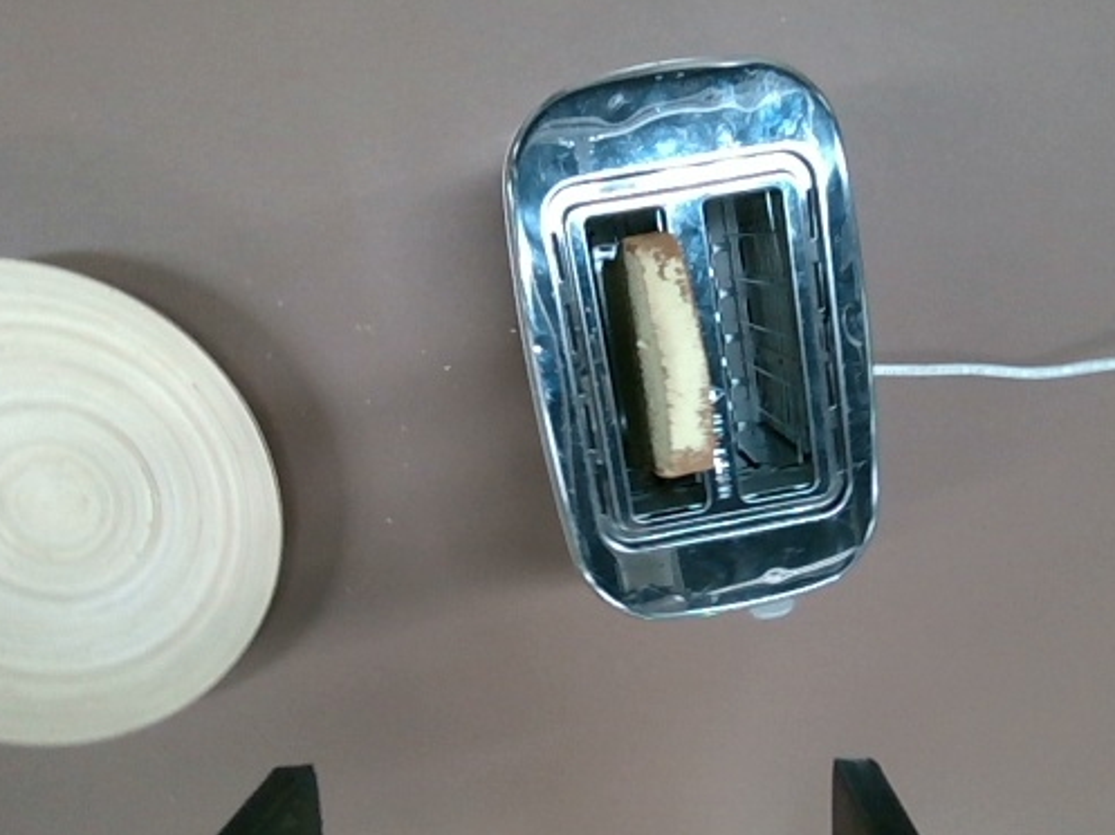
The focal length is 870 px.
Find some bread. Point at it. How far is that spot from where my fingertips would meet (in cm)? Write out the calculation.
Where the fingertips would meet: pixel (578, 777), depth ≈ 16.4 cm
Bread: pixel (653, 268), depth ≈ 34.6 cm
Forward = object depth − fingertip depth = 34.6 − 16.4 = 18.2 cm
Right of the fingertips ≈ 1.8 cm
Down from the fingertips ≈ -13.7 cm
Total distance = √(forward² + right² + down²) = √(18.2² + 1.8² + (-13.7)²) = 22.9 cm
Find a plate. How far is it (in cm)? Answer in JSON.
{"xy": [99, 503], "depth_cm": 53.5}
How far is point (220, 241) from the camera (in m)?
0.531
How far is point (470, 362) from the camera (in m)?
0.559
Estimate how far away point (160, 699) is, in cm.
55.9
